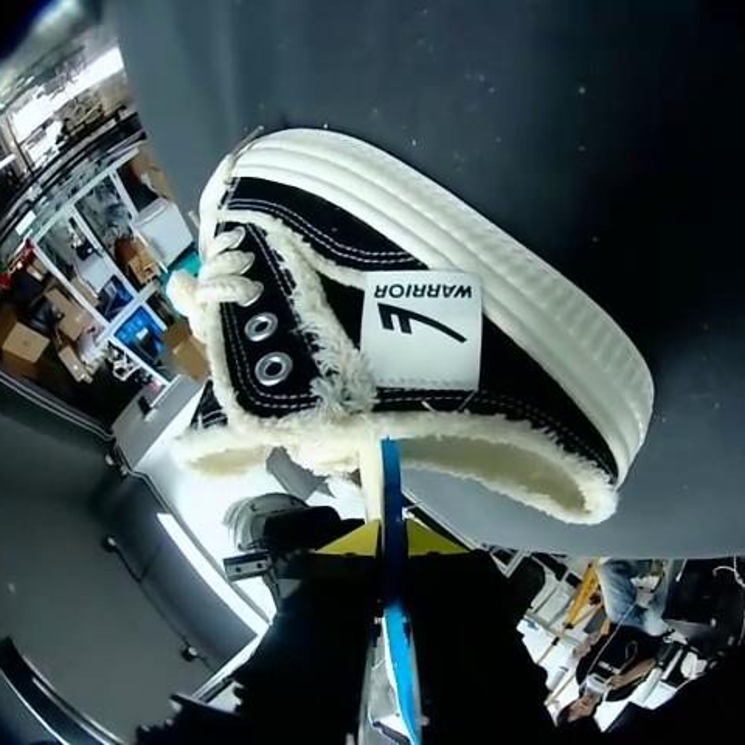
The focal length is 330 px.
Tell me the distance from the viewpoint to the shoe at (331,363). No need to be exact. Close to 9 cm.
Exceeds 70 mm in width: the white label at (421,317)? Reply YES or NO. NO
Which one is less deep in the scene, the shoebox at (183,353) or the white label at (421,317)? The white label sits closer.
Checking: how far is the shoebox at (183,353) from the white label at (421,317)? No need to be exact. Around 203 cm, point to point.
